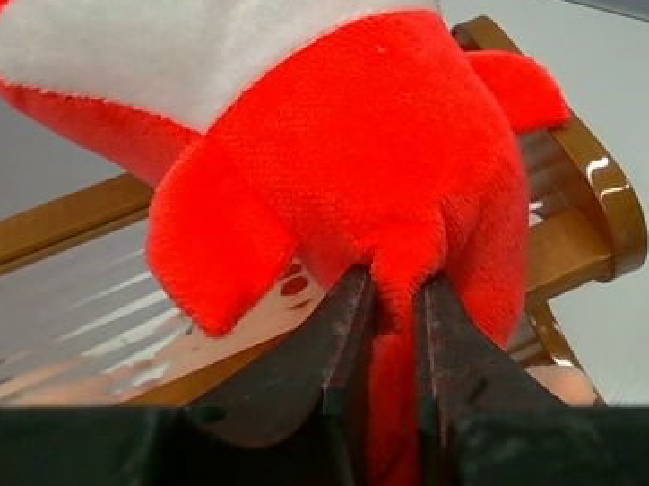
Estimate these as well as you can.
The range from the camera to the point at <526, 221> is 16 cm.
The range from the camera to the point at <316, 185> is 15 cm.
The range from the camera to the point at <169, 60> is 16 cm.
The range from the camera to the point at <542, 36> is 66 cm.
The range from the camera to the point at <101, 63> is 16 cm.
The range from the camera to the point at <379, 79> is 15 cm.
